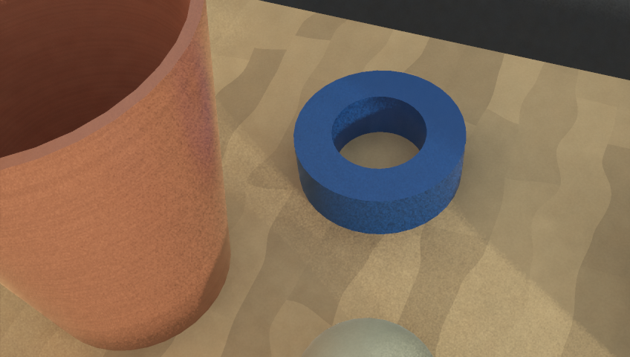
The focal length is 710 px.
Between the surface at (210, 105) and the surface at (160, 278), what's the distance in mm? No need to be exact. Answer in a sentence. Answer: As the crow flies, the surface at (210, 105) to the surface at (160, 278) is 50mm.
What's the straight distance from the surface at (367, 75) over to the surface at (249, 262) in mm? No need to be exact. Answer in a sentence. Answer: Going straight from the surface at (367, 75) to the surface at (249, 262) covers 79mm.
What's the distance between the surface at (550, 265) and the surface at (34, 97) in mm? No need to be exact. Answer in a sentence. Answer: As the crow flies, the surface at (550, 265) to the surface at (34, 97) is 168mm.
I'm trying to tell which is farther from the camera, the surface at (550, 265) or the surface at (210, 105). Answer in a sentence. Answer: Of the surface at (550, 265) and the surface at (210, 105), the more distant from the viewpoint is the surface at (550, 265).
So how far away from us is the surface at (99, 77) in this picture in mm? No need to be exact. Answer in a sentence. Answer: The surface at (99, 77) has a depth from the camera of 217mm.
